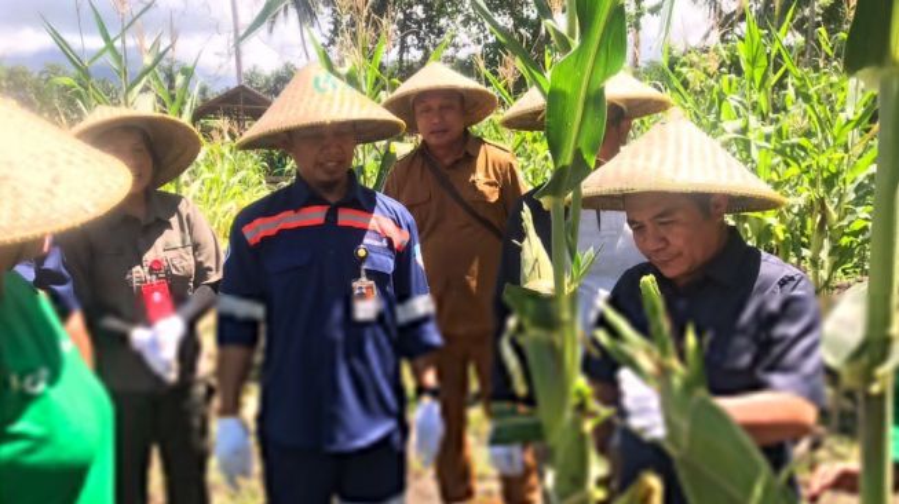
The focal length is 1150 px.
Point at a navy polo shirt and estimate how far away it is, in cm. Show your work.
Location: (317, 314)
Edge pixels: (298, 176), (342, 449)
Span in the image = √((342 - 298)² + (449 - 176)²) = 277 px
Real span ≈ 72.2 cm
Distance = focal length · real span / span in the image = 1150 · 72.2 / 277 = 299.7 cm
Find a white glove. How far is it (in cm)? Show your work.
Location: (233, 449)
Edge pixels: (227, 416), (237, 488)
Span in the image = √((237 - 227)² + (488 - 416)²) = 73 px
Real span ≈ 18.7 cm
Distance = focal length · real span / span in the image = 1150 · 18.7 / 73 = 294.6 cm
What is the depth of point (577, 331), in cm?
295.9
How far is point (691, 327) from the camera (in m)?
2.941
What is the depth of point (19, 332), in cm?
317.8
